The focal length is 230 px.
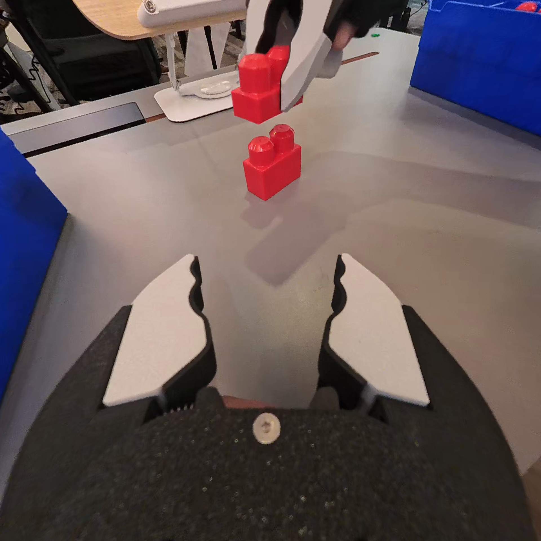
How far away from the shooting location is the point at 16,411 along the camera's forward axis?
6.28 inches

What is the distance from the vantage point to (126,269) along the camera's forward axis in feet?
0.73

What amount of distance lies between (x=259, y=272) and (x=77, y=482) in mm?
174

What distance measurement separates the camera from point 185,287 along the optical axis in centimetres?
9.6

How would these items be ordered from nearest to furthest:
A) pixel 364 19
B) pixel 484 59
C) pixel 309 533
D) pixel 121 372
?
pixel 309 533 → pixel 121 372 → pixel 364 19 → pixel 484 59

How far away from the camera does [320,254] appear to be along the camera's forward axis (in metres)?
0.22

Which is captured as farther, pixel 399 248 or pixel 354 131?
pixel 354 131

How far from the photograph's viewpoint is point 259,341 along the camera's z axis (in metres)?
0.18

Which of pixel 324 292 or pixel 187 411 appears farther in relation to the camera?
pixel 324 292

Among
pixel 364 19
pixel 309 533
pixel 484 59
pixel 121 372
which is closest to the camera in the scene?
pixel 309 533

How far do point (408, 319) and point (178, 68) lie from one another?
3.84 meters

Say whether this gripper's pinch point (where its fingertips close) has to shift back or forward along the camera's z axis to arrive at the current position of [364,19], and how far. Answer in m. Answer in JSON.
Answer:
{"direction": "forward", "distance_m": 0.024}

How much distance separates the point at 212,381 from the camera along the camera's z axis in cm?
16.2

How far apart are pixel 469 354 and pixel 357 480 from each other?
17.2 centimetres

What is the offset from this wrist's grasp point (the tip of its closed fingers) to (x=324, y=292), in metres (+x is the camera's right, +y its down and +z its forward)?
(0.047, 0.028, 0.052)

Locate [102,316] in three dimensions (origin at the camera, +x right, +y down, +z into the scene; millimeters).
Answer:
(-145, 39, 197)

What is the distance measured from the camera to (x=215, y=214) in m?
0.26

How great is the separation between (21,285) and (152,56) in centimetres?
174.5

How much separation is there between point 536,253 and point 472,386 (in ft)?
0.77

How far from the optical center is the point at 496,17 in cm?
27.7

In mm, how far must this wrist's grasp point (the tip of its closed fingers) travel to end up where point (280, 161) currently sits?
147

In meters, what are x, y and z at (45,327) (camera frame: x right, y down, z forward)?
(-0.192, 0.049, 0.194)

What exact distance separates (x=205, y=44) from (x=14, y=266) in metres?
2.37

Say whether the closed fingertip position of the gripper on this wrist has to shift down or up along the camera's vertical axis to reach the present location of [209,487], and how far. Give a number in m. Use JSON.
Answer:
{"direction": "down", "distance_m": 0.049}

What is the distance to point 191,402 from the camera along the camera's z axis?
71 mm

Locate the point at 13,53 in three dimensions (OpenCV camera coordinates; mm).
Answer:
(-1755, -1482, 1549)

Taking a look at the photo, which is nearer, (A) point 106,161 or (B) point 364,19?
(B) point 364,19
